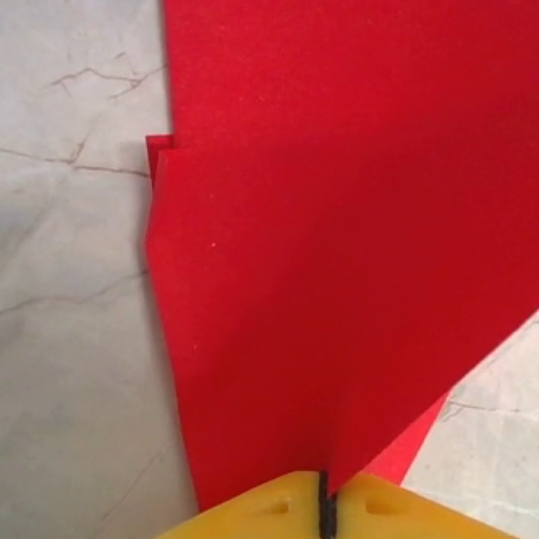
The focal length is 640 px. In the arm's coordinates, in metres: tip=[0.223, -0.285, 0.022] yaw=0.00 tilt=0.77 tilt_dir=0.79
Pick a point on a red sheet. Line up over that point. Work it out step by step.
Red sheet: at (439, 81)
Where the gripper would land: (304, 498)
Error right in the picture ≈ 0.023 m
Error up in the picture ≈ 0.068 m
Picture right, in the arm's axes = (cos(yaw), sin(yaw)) = (cos(0.00), sin(0.00)) = (1.000, 0.000)
Picture up, in the arm's axes = (-sin(yaw), cos(yaw)) = (0.000, 1.000)
Move = error right · picture right + error up · picture up = 0.023 · (1.000, 0.000) + 0.068 · (0.000, 1.000) = (0.023, 0.068) m
Goal = tip + move = (0.223, -0.285) + (0.023, 0.068) = (0.246, -0.217) m
Length of the move = √(0.023² + 0.068²) = 0.072 m
Lined up to begin with (within 0.02 m)? 0.072 ≥ 0.02, so no
